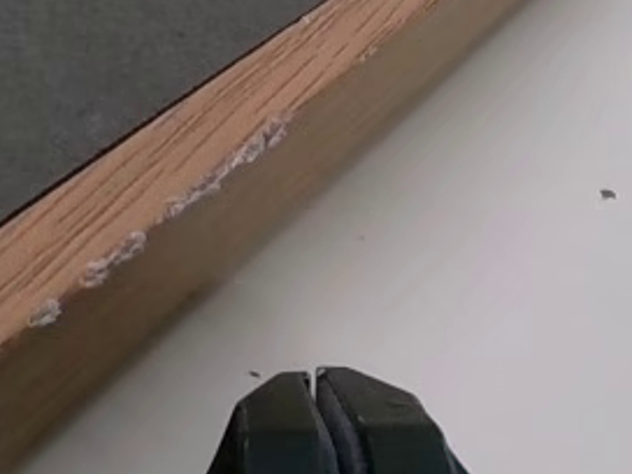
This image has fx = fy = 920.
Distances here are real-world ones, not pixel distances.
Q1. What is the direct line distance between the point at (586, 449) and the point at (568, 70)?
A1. 3.2 inches.

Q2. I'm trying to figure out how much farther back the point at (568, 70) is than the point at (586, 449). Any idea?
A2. 2.3 inches.

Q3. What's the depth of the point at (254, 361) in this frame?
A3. 4.5 inches.

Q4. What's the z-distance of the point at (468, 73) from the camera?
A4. 6.6 inches.

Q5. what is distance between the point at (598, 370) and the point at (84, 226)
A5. 3.0 inches.

